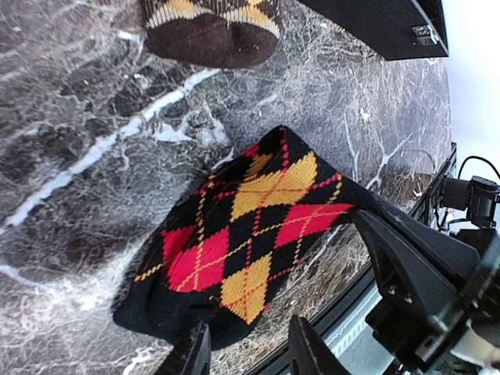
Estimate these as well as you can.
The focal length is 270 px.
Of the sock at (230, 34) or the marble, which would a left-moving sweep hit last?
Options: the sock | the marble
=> the marble
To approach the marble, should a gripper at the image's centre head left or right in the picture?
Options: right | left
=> left
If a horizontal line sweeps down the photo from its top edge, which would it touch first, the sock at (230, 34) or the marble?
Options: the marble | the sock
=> the sock
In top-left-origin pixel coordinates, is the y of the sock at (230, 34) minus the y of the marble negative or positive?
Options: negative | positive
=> negative
